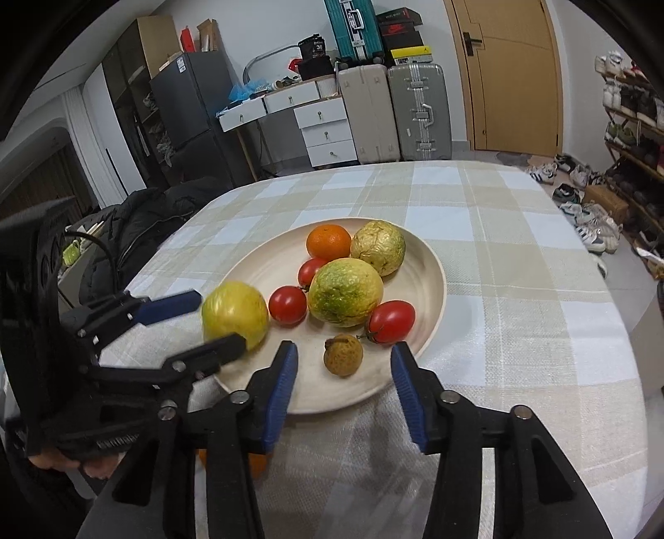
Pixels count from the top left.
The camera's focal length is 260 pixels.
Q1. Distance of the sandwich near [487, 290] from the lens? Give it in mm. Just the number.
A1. not visible

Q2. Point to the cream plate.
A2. [432, 265]

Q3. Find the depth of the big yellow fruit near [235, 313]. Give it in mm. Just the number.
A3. 155

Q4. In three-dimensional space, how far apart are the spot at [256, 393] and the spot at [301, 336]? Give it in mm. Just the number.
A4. 109

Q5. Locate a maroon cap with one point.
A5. not in the image

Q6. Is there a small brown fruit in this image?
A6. yes

